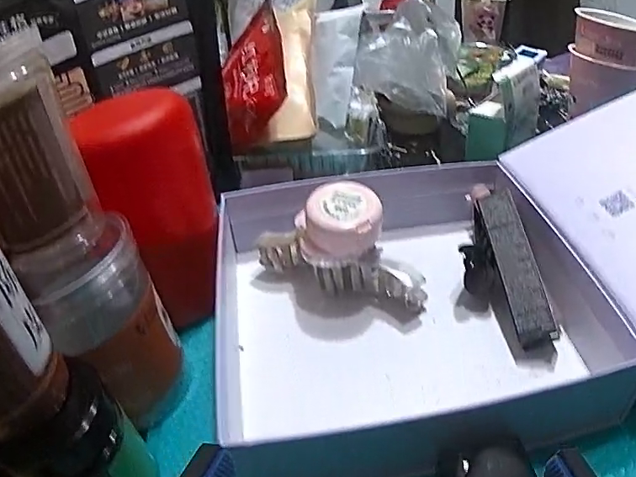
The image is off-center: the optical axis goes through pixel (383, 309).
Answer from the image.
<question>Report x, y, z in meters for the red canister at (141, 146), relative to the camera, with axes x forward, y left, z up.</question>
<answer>(0.265, 0.139, 0.097)</answer>
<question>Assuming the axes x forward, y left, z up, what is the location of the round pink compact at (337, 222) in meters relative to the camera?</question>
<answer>(0.314, 0.027, 0.056)</answer>
